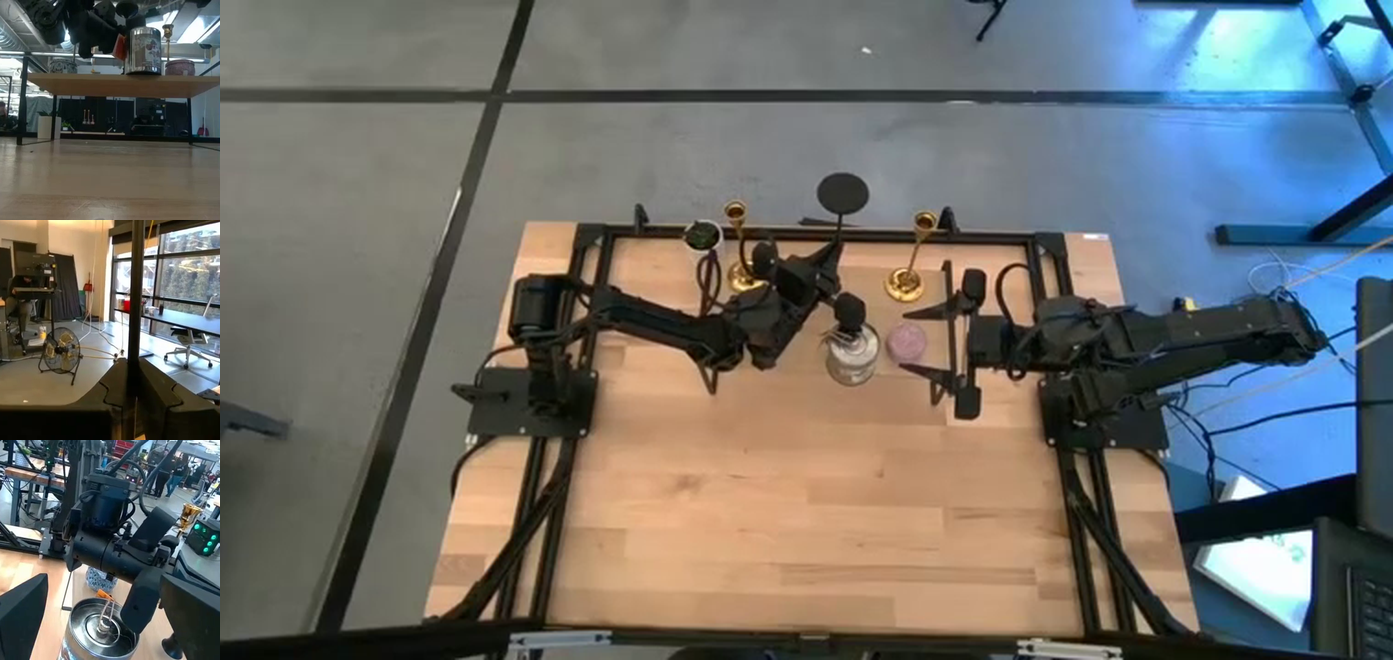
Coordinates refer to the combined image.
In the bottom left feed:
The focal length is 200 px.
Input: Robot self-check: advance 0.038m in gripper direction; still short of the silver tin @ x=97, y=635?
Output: yes
